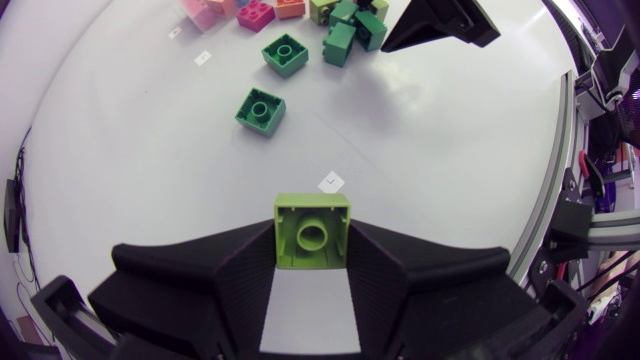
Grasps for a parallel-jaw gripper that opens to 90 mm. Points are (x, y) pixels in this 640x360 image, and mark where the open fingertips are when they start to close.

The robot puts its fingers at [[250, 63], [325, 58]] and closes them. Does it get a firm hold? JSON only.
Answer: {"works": false, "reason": "blocked"}

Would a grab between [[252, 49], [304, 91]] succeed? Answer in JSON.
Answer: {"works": true}

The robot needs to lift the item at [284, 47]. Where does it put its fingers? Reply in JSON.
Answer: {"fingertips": [[259, 87], [309, 37]]}

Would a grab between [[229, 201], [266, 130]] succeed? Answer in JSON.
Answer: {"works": false, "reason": "finger_hits_object"}

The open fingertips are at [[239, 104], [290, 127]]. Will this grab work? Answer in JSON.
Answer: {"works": true}

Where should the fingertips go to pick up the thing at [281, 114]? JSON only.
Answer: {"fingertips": [[239, 105], [289, 128]]}

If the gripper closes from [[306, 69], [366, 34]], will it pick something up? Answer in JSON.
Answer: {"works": false, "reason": "blocked"}

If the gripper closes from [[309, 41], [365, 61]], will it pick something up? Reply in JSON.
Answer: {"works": true}

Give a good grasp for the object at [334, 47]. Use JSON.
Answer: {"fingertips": [[316, 42], [359, 57]]}

